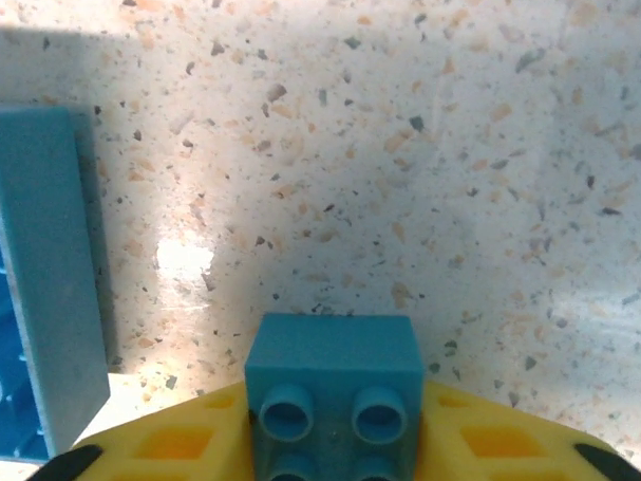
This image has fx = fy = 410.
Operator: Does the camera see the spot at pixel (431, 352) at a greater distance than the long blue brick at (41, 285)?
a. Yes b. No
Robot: a. Yes
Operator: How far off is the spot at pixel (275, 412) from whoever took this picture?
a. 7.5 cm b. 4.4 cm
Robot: a. 7.5 cm
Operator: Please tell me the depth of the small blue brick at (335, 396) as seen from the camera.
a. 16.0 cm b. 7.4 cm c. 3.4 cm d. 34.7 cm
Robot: b. 7.4 cm
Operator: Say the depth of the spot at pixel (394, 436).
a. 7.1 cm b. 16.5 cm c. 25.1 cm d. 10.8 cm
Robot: a. 7.1 cm
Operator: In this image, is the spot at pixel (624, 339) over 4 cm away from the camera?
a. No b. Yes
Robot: b. Yes
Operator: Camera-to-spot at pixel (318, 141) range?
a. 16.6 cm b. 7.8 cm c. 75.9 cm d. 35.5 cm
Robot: b. 7.8 cm
